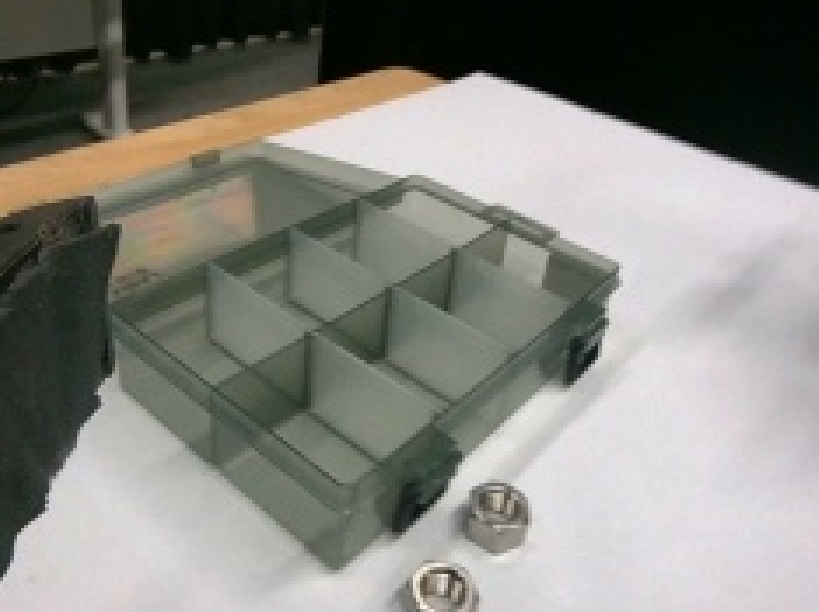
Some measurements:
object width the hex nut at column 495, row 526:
2.2 cm
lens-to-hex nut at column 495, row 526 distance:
26.1 cm
